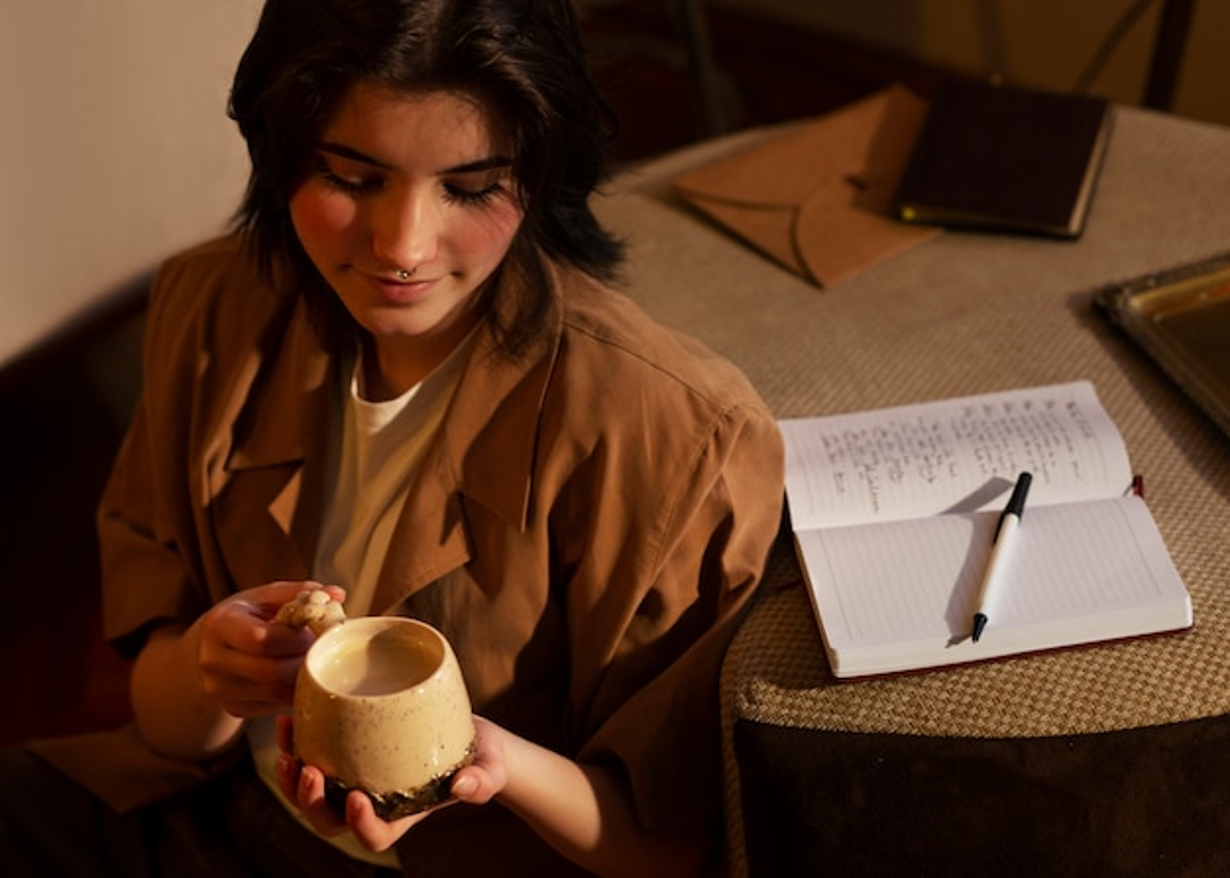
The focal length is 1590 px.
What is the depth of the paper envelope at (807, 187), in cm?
170.3
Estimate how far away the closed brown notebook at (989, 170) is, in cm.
166.1
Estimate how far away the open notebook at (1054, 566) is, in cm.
119.0
